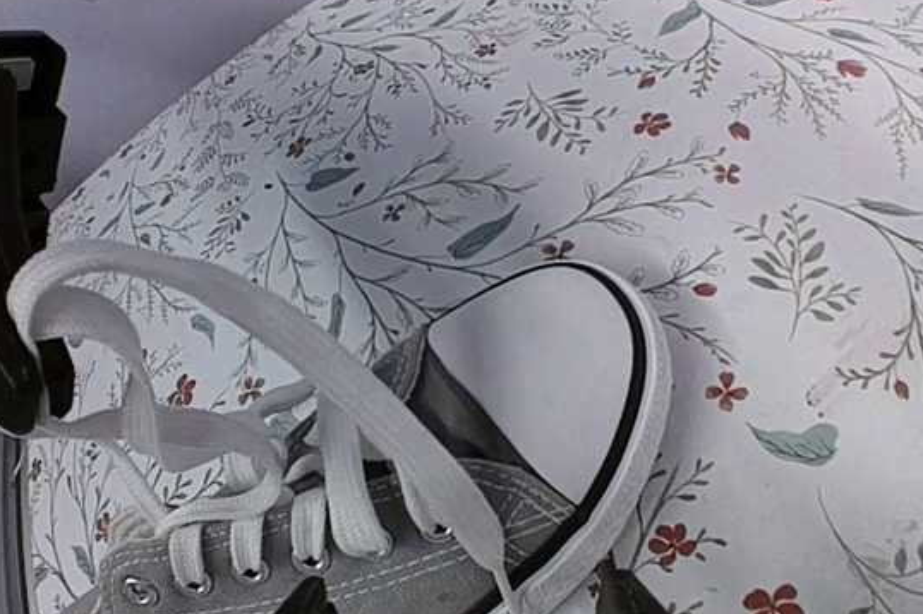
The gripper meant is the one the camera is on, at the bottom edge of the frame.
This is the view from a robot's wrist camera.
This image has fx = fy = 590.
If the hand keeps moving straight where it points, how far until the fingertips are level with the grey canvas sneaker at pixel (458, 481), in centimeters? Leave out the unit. 3.5
